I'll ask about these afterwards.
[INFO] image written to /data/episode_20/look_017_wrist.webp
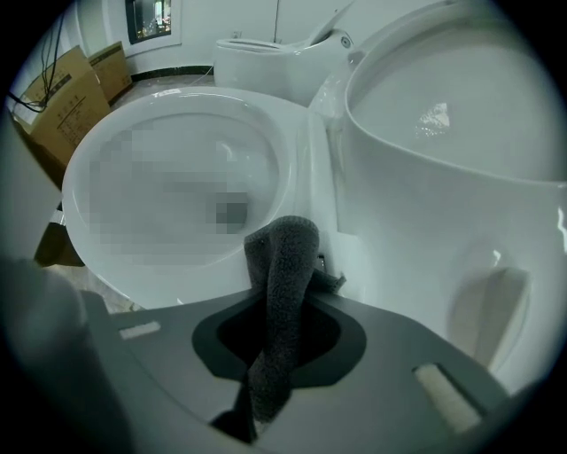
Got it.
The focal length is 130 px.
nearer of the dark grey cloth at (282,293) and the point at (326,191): dark grey cloth at (282,293)
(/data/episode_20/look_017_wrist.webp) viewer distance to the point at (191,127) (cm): 21
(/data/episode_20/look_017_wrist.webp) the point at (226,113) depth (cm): 20
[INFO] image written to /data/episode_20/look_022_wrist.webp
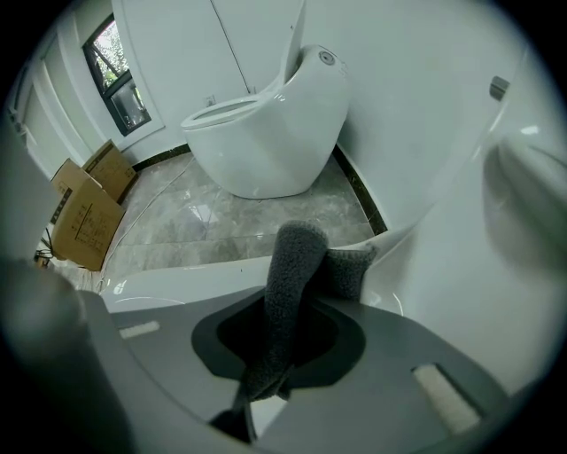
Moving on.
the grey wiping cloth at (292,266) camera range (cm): 8
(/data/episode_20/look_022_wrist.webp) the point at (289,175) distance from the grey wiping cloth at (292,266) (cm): 51
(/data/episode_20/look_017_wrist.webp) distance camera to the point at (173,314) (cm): 5
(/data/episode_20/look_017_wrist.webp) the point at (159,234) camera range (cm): 24
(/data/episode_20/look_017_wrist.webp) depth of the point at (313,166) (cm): 13
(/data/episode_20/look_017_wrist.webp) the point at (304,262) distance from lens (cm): 9
